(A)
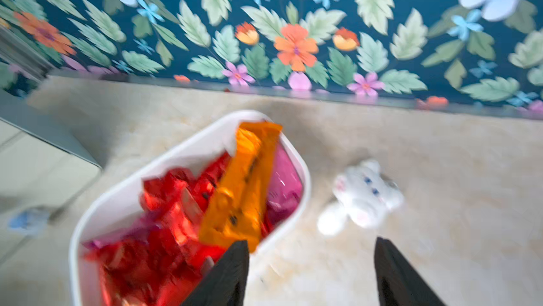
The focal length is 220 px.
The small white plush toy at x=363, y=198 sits 0.186 meters from the gripper's fingertips.
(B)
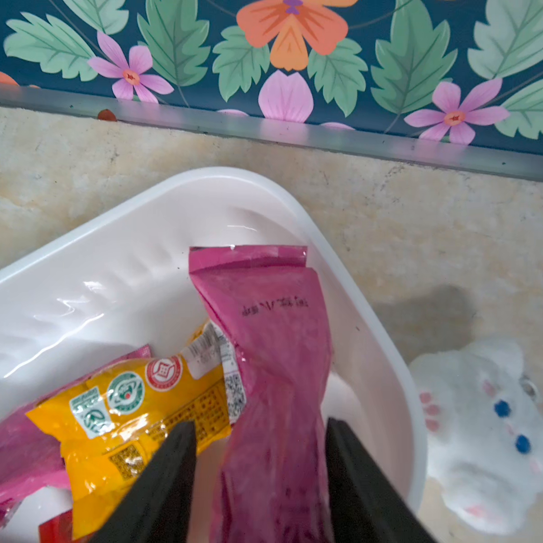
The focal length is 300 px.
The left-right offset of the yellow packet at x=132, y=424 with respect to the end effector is 0.047 meters left.
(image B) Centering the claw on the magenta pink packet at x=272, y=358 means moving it 0.008 meters right and 0.018 meters up.
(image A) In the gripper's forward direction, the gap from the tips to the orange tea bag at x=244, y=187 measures 0.115 meters.
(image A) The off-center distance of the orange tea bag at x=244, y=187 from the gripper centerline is 0.062 meters left.
